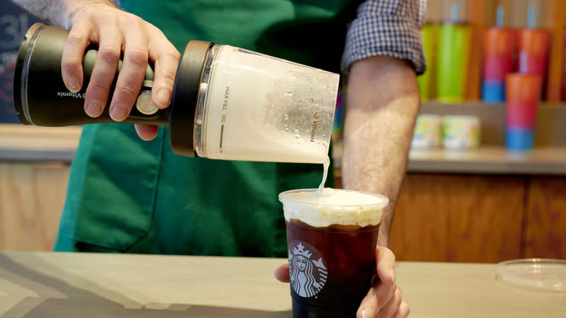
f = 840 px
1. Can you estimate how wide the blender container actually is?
About 10.8 cm.
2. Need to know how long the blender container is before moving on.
About 30.4 cm.
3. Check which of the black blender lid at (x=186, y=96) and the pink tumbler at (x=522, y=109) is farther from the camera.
The pink tumbler.
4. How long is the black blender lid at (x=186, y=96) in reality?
About 10.8 cm.
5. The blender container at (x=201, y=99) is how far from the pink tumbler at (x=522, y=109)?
About 95.6 cm.
